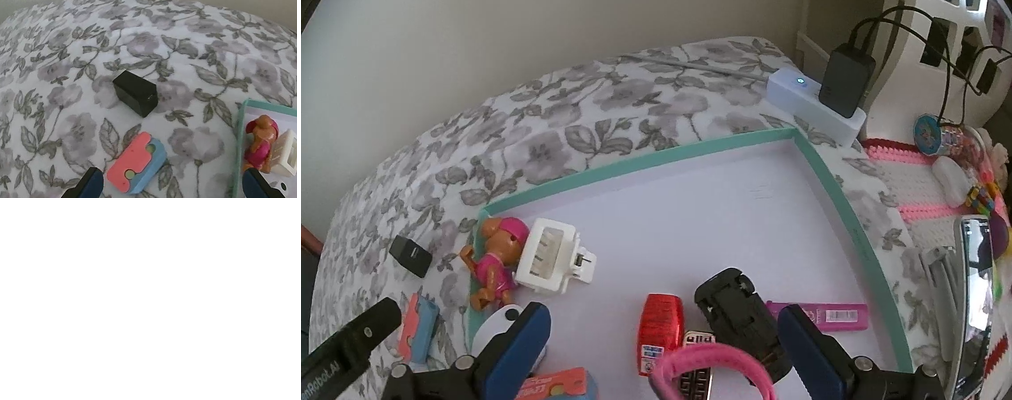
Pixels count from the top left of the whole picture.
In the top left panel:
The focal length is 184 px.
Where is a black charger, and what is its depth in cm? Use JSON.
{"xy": [135, 93], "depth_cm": 20.4}
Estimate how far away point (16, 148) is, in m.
0.21
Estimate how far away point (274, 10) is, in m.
0.35
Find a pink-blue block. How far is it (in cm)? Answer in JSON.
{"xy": [136, 163], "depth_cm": 18.7}
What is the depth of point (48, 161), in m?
0.20
